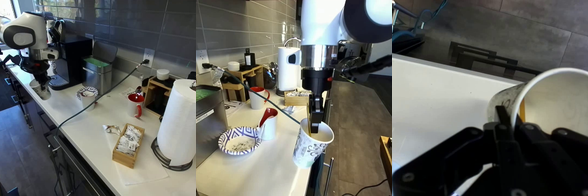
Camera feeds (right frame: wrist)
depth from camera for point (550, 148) 0.102 m
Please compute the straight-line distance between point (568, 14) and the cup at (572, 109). 1.144 m
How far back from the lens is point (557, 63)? 1.269 m
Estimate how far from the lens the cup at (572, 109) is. 0.213 m
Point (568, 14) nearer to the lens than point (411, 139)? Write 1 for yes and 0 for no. 0
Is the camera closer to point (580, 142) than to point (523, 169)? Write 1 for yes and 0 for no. 0
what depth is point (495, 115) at 0.158 m
